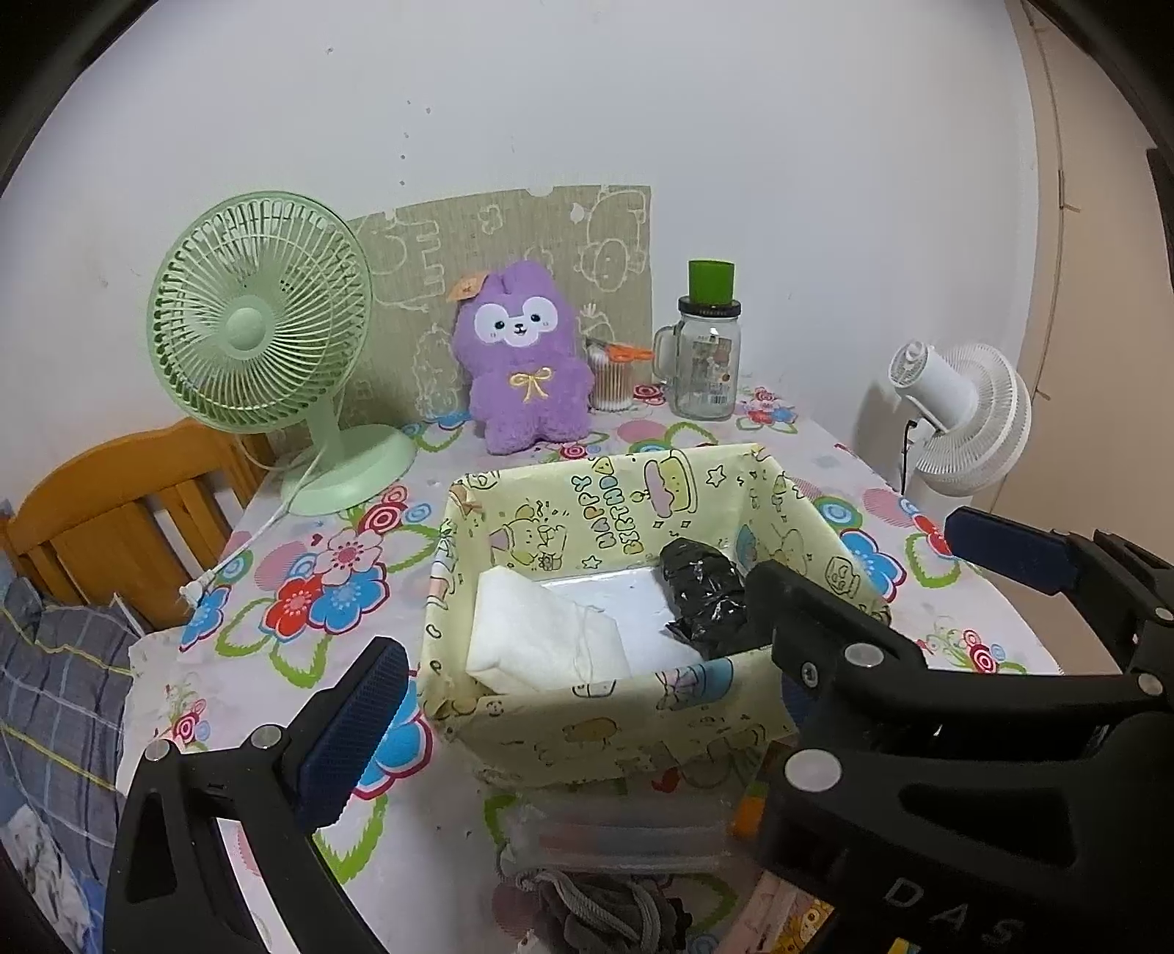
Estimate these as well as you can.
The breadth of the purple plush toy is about 11.8 cm.
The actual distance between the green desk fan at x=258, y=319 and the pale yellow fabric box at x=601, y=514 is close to 29.8 cm.
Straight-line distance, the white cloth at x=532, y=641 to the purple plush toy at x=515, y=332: 34.8 cm.
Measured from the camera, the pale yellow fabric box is 27.6 cm away.
